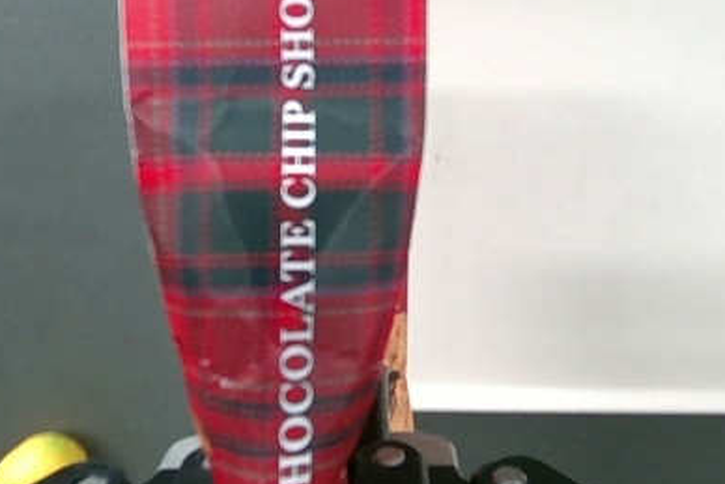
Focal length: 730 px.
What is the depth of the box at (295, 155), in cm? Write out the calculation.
Real size: about 3.1 cm
Opposite edges: (133, 155), (421, 155)
Apparent size = 421 - 133 = 288 px
Depth = focal length * real size / apparent size = 730 * 3.1 / 288 = 7.9 cm
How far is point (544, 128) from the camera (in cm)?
40.0
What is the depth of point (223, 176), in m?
0.08
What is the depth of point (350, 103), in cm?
7.7
